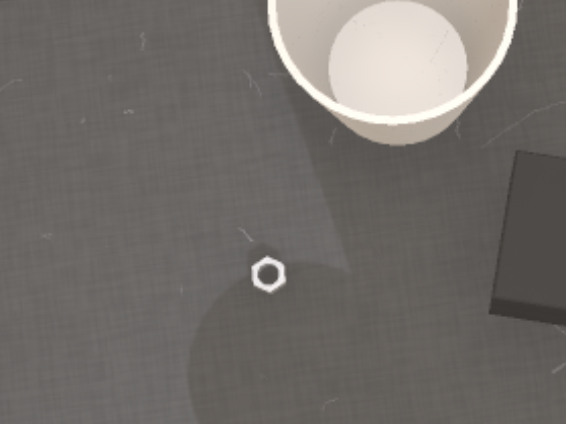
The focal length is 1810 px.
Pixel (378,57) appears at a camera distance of 75.0 centimetres.
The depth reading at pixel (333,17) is 73.8 centimetres.
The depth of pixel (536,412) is 72.3 centimetres.
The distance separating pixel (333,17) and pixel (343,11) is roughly 0.7 centimetres.
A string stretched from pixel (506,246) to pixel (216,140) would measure 13.9 centimetres.
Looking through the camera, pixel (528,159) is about 68.8 centimetres away.
